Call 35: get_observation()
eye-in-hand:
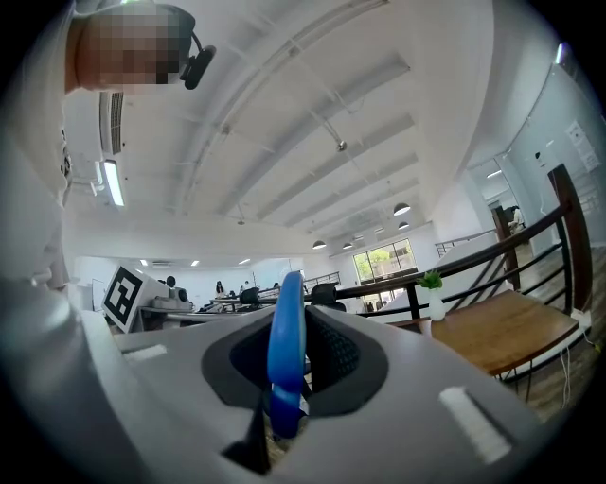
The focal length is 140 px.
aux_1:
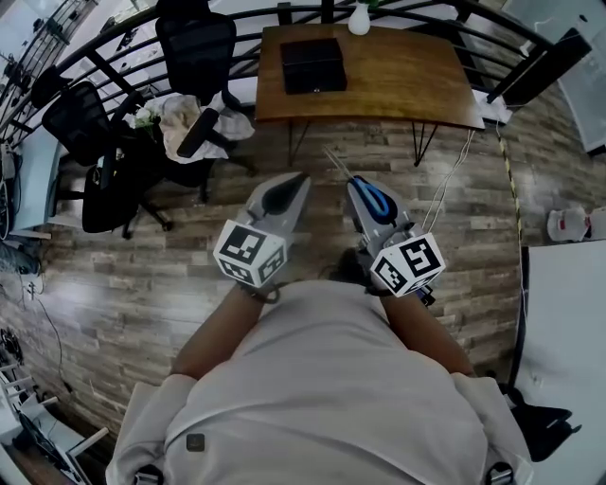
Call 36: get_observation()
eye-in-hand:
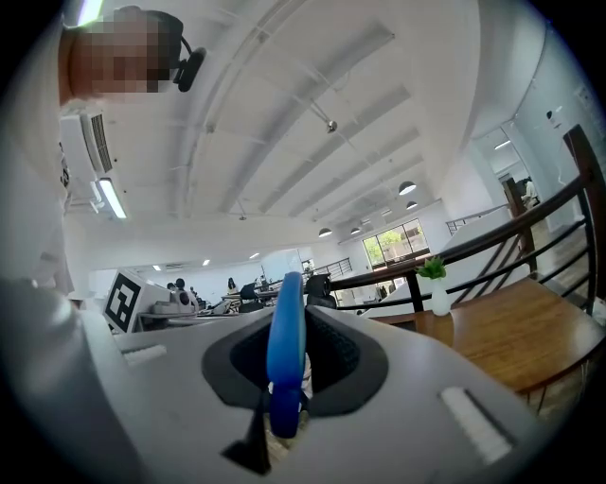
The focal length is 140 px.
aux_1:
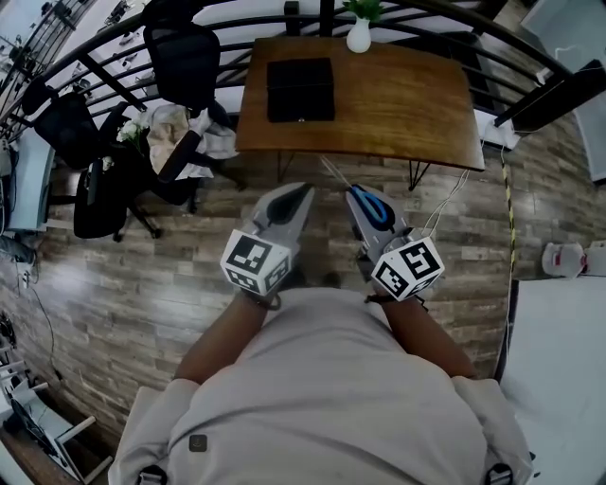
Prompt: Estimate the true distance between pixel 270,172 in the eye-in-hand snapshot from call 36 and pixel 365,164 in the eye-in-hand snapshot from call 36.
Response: around 2.93 m

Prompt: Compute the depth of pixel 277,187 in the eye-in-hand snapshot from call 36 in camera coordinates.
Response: around 4.26 m

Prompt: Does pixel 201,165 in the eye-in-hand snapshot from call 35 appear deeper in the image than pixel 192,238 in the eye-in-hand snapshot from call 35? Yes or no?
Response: no

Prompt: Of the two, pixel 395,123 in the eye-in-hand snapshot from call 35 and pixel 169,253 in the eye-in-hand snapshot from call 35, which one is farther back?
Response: pixel 169,253 in the eye-in-hand snapshot from call 35

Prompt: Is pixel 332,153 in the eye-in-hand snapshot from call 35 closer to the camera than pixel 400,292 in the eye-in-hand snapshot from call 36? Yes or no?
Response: no

